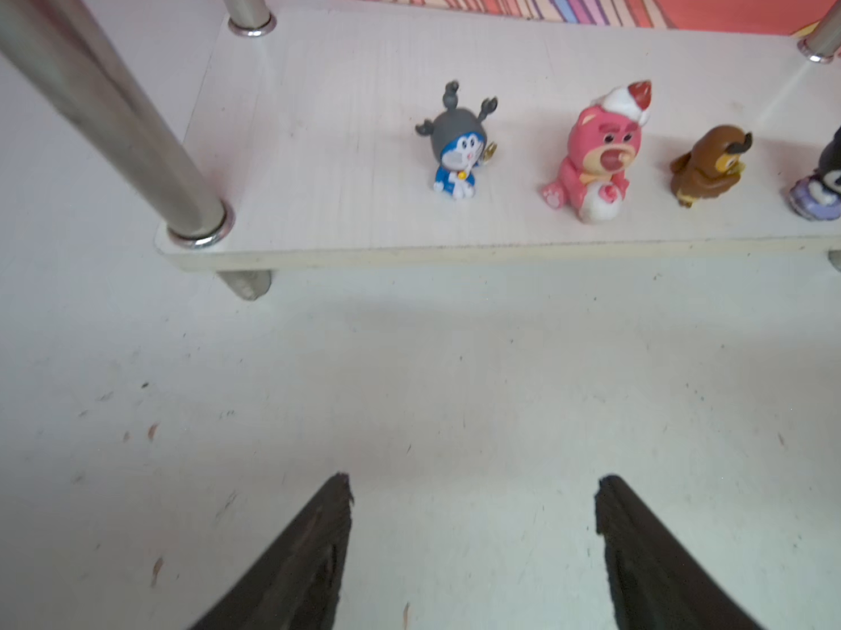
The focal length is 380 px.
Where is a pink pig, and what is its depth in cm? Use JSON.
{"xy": [589, 186], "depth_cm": 20.4}
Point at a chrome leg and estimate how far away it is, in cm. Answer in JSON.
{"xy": [249, 283], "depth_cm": 23.4}
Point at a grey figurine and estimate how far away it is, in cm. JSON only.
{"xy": [456, 131], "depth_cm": 18.7}
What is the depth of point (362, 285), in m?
0.262
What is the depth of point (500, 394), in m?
0.240
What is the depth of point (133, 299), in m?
0.240
